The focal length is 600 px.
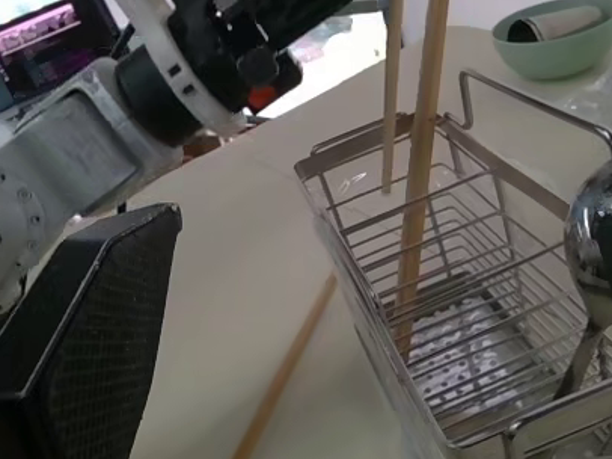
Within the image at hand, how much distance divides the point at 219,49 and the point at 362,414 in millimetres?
221

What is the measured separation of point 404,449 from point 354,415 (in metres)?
0.04

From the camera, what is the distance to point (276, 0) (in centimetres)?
25.1

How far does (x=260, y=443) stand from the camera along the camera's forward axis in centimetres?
35.9

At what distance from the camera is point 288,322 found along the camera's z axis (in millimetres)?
442

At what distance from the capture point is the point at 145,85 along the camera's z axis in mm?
259

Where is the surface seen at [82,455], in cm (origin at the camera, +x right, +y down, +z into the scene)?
(-2.4, 2.4, 6.5)

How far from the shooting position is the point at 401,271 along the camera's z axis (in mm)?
317

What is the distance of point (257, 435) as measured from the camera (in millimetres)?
362

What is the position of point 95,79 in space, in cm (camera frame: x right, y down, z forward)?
(-9.3, -6.6, 25.6)

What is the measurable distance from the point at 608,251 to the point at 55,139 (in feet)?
0.75

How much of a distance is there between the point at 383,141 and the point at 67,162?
0.500 ft

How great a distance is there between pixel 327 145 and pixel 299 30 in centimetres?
6.1

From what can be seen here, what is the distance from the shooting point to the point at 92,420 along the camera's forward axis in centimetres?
6.7

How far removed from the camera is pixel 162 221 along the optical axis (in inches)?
3.66

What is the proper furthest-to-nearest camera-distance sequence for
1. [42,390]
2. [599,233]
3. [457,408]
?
1. [457,408]
2. [599,233]
3. [42,390]

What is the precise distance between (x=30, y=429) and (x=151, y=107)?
0.727 ft

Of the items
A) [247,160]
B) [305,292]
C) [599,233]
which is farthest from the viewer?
[247,160]

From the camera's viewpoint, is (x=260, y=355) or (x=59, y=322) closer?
(x=59, y=322)

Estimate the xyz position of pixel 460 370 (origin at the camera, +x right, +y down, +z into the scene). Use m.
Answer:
(0.086, 0.079, 0.342)

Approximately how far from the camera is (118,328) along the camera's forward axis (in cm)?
7.4

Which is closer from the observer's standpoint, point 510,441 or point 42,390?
point 42,390

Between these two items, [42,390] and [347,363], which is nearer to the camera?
[42,390]
